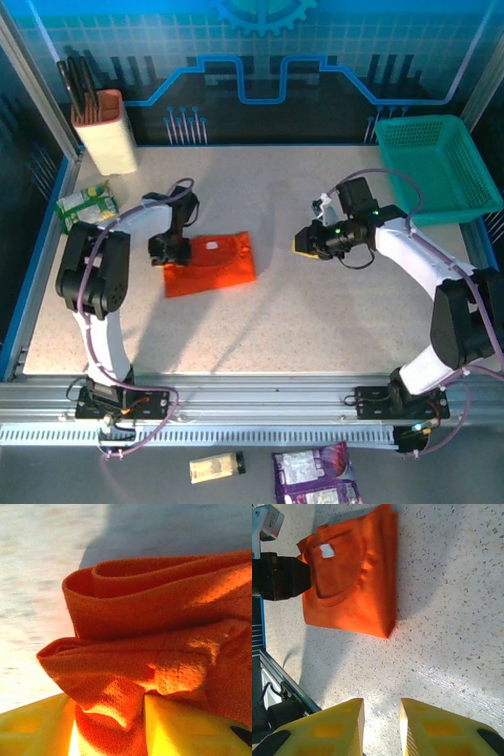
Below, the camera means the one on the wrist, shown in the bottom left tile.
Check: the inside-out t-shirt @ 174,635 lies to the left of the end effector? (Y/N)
N

